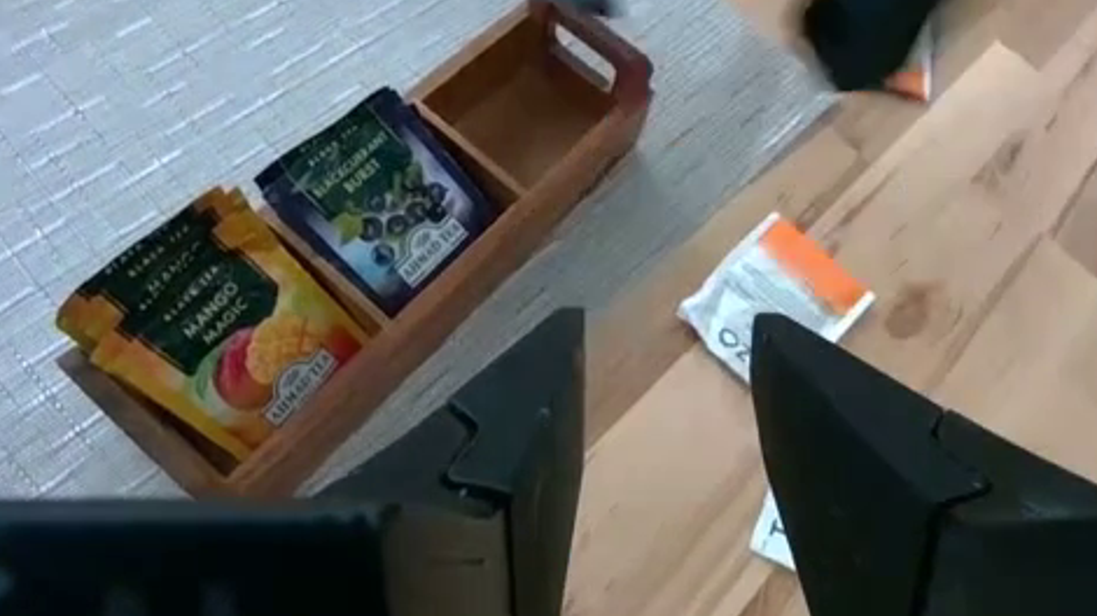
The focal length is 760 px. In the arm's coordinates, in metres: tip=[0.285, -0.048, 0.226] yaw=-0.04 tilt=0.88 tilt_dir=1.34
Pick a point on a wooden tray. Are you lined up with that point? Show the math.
Wooden tray: at (533, 106)
Going straight down, the gripper lands at: (514, 538)
Error right in the picture ≈ -0.006 m (as if seen from straight overhead; perspective puts the point's pixel right of the landing spot)
Error up in the picture ≈ 0.204 m
Picture right, in the arm's axes = (cos(yaw), sin(yaw)) = (cos(-0.04), sin(-0.04)) = (0.999, -0.040)
Picture up, in the arm's axes = (-sin(yaw), cos(yaw)) = (0.040, 0.999)
Move = error right × picture right + error up × picture up = -0.006 × (0.999, -0.040) + 0.204 × (0.040, 0.999) = (0.002, 0.204) m
Goal = tip + move = (0.285, -0.048) + (0.002, 0.204) = (0.287, 0.156) m
Length of the move = √(0.002² + 0.204²) = 0.204 m
Lined up (within 0.02 m)? 0.204 ≥ 0.02, so no
